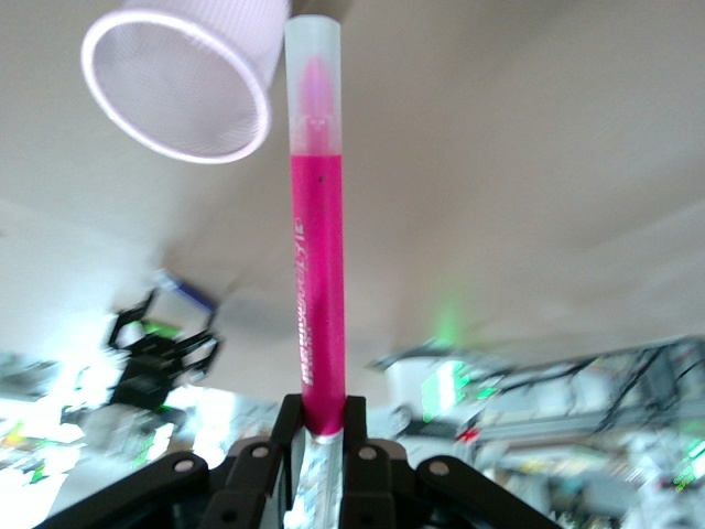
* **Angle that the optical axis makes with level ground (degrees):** 31 deg
